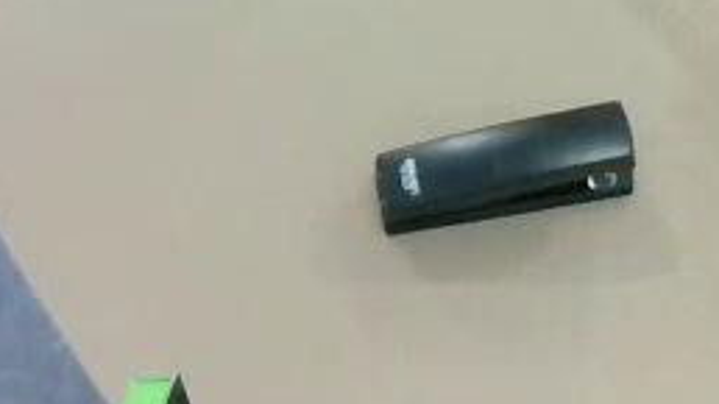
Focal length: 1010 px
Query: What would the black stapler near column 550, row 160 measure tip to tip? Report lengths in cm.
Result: ~11.2 centimetres
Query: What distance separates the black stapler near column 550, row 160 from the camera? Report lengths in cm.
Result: ~43.3 centimetres
